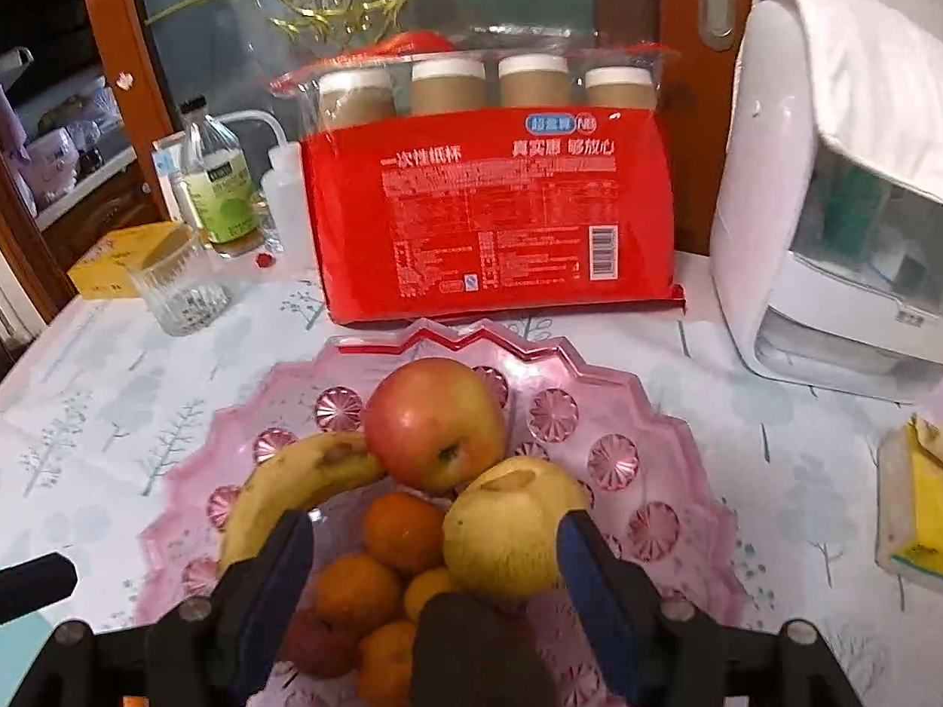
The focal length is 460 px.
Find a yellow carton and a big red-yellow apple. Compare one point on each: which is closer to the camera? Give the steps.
Yellow carton: at (99, 273), depth ≈ 46.9 cm
Big red-yellow apple: at (434, 419), depth ≈ 21.5 cm
Compare the depths: 21.5 < 46.9
Closer: big red-yellow apple
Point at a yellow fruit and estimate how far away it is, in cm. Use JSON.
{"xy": [501, 528], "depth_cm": 18.1}
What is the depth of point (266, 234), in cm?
47.8
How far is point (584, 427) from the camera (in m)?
0.239
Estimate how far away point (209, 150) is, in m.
0.413
